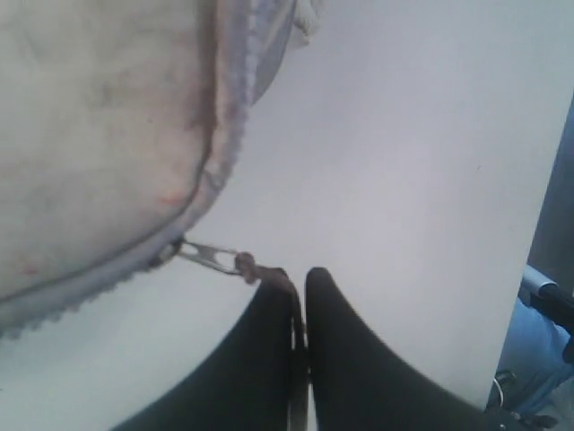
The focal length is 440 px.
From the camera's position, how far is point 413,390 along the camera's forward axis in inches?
2.56

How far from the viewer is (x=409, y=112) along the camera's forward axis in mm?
238

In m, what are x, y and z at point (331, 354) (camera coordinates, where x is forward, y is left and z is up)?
(0.078, -0.008, -0.028)

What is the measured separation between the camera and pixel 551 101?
0.935 feet

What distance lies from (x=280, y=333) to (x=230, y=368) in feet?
0.05

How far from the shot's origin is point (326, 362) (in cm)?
7.5

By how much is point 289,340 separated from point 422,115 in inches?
7.13

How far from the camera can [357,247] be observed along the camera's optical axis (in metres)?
0.25

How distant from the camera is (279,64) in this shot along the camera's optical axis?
7.72 inches

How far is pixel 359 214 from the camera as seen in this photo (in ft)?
0.80

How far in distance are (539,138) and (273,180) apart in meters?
0.19

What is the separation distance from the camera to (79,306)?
18.9 cm

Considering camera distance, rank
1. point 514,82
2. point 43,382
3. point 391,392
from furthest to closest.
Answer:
point 514,82 > point 43,382 > point 391,392

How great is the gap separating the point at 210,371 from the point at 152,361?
0.16 meters

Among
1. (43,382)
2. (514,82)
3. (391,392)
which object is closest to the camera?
(391,392)

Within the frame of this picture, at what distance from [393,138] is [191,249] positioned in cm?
12.1

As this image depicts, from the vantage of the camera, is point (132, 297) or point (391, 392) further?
point (132, 297)

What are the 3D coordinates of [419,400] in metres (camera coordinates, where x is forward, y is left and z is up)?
(0.062, -0.018, -0.028)

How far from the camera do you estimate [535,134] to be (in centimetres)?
28.8

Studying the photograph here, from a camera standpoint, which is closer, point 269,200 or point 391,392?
point 391,392

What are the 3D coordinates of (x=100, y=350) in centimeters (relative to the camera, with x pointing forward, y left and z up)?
(20.0, 8.3, -6.9)

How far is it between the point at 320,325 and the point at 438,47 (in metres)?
0.19

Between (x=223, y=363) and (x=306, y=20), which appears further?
(x=306, y=20)
